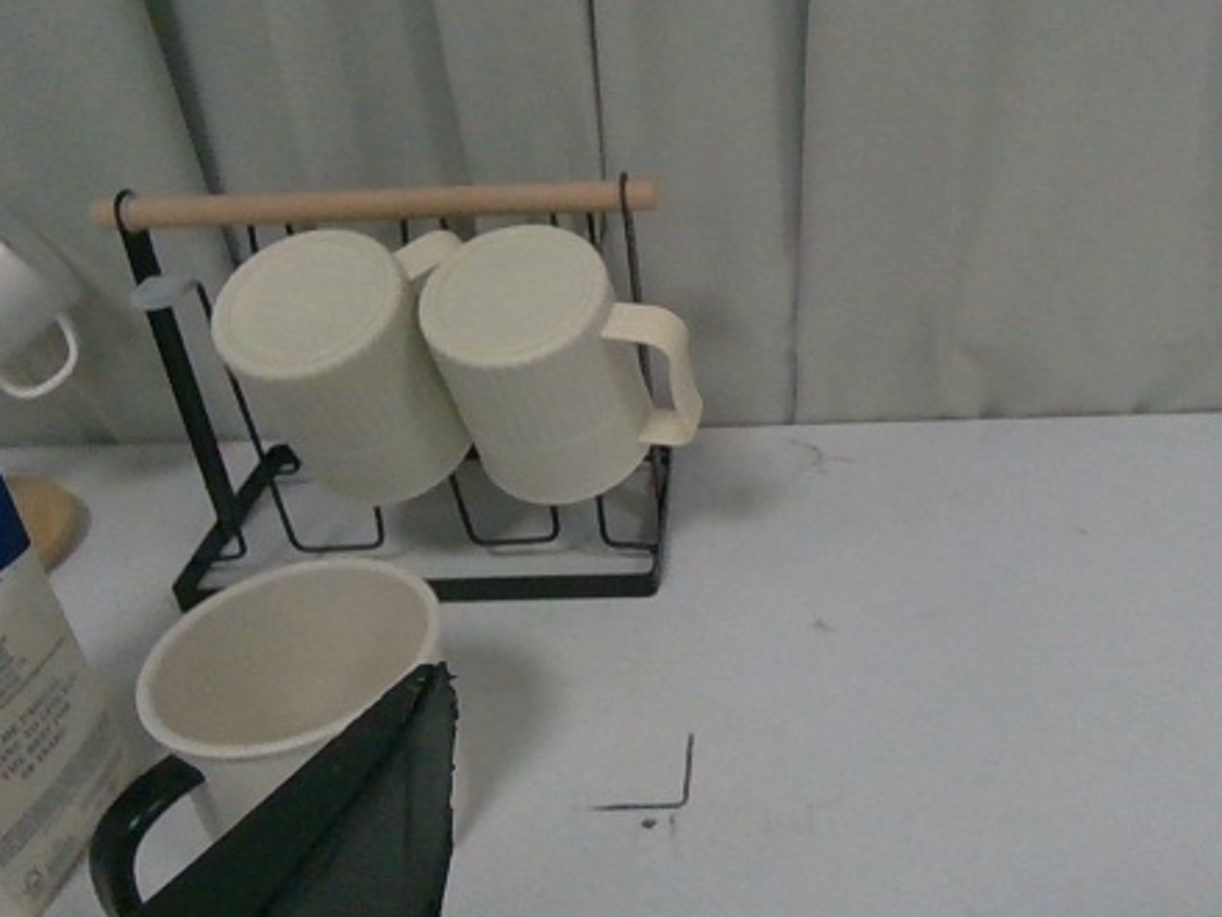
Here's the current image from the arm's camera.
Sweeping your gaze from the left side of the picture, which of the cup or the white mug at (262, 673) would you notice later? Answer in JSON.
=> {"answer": "the cup"}
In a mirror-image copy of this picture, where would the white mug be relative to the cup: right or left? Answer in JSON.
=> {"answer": "right"}
